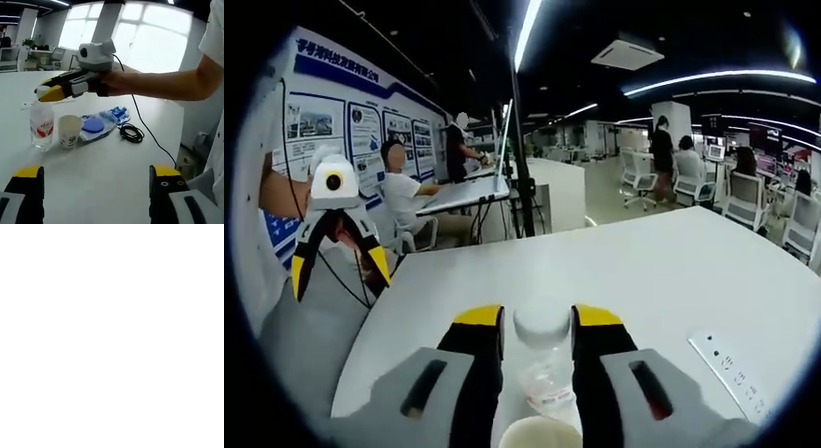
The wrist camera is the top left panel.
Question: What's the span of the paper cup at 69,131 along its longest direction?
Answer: About 9.8 cm, I think.

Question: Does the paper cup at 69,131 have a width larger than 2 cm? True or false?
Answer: True.

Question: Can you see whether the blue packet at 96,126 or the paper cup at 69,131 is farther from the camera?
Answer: the blue packet

